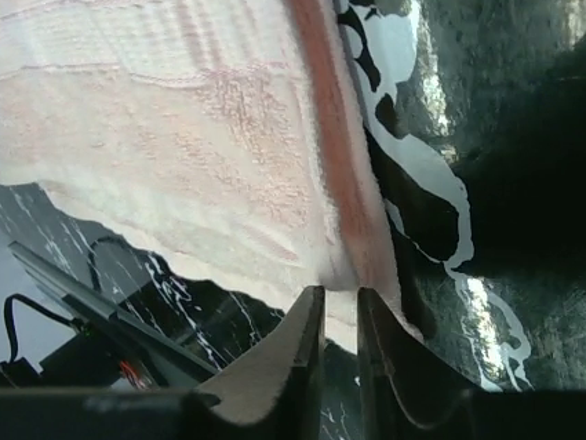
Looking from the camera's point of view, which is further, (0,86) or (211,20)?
(0,86)

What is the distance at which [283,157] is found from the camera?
0.142m

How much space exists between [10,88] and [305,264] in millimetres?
185

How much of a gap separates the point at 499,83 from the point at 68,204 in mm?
294

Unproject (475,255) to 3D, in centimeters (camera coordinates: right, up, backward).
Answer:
(4.2, -0.8, -12.1)

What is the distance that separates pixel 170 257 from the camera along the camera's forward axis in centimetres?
26.3

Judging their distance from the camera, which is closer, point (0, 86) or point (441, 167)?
point (441, 167)

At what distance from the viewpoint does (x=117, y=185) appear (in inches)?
9.69

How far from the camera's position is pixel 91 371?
54.2 cm

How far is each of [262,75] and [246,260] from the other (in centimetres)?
8.4

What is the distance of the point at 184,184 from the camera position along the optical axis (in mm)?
197

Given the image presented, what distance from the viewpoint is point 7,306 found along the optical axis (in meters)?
0.558

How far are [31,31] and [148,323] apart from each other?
0.857ft

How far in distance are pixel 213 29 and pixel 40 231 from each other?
449mm

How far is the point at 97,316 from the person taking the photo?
0.547 m

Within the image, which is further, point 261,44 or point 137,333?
point 137,333

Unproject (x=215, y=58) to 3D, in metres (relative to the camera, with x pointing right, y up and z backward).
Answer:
(-0.019, 0.041, -0.139)

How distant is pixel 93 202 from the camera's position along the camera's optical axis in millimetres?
287

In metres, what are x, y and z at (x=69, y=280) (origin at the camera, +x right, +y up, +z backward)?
(-0.233, -0.064, -0.589)

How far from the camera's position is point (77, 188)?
0.290 metres

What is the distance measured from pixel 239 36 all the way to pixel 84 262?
1.226 ft

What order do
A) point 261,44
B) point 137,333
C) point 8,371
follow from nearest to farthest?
point 261,44
point 137,333
point 8,371

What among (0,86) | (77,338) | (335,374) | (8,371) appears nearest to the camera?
(335,374)
